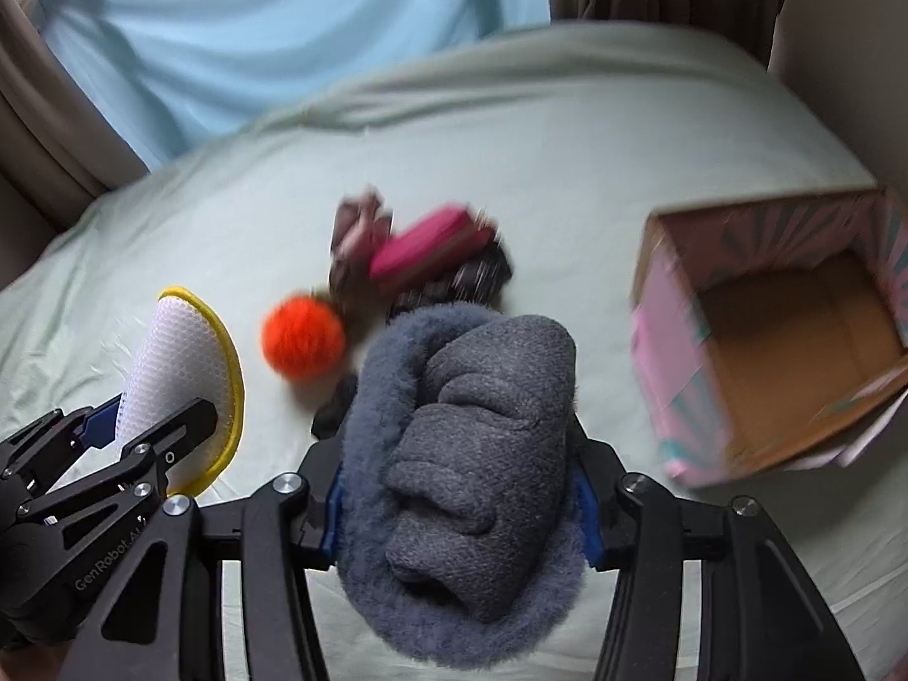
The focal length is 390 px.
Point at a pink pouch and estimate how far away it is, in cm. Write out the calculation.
Pixel: (444, 238)
Endpoints: (374, 283), (480, 216)
Size in pixels = √((480 − 374)² + (283 − 216)²) = 125 px
True size ≈ 9.9 cm
Depth = focal length × true size ÷ size in pixels = 390 × 9.9 ÷ 125 = 30.9 cm
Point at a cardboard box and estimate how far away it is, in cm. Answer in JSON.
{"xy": [783, 320], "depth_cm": 23.2}
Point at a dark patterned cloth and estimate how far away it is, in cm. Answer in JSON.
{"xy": [480, 280], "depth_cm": 29.6}
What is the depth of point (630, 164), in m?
0.356
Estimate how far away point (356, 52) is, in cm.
70.1
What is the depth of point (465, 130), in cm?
43.2
